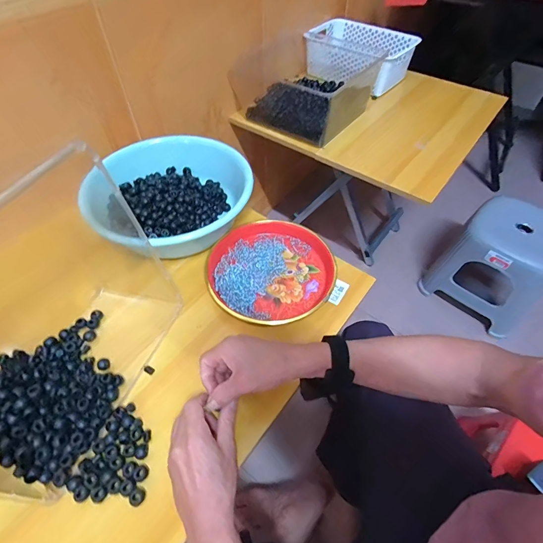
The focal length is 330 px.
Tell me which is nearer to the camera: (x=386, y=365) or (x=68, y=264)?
(x=386, y=365)

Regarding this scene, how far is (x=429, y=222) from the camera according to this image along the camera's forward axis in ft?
4.13

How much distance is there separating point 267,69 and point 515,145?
109.1cm

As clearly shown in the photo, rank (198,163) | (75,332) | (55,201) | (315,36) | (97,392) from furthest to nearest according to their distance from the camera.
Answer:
(315,36) > (198,163) > (55,201) > (75,332) > (97,392)

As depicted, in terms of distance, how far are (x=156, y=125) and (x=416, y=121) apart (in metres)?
0.84

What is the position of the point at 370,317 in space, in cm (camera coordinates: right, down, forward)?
(31.8, 14.7, 106.6)

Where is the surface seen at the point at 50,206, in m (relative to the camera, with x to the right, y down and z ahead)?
(-0.396, -0.116, 0.595)

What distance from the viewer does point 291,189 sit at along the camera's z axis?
1.38 metres

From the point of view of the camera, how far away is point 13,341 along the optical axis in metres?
0.54

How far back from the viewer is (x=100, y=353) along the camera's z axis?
1.662 ft

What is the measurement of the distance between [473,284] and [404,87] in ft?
2.20

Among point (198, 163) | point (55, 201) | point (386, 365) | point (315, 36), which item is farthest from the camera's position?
point (315, 36)

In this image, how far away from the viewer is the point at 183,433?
0.38 m

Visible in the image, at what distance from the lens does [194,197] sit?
0.66 m

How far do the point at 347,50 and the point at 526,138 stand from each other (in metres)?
0.99

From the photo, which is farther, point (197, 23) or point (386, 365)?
point (197, 23)

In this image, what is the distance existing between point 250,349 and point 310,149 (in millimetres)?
594

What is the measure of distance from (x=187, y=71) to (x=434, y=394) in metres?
0.79

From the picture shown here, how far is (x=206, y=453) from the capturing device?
36.3 centimetres

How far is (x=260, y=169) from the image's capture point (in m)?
1.34

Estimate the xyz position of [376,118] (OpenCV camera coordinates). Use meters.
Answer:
(0.359, -0.521, 1.133)

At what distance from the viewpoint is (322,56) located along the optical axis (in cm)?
93.6

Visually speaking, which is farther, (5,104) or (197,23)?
(197,23)
